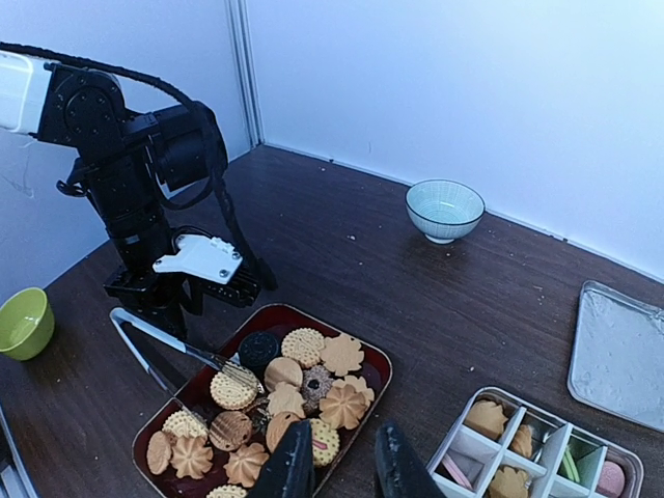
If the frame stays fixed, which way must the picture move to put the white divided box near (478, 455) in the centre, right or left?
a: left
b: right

a

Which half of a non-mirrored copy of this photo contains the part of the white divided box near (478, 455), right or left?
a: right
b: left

a

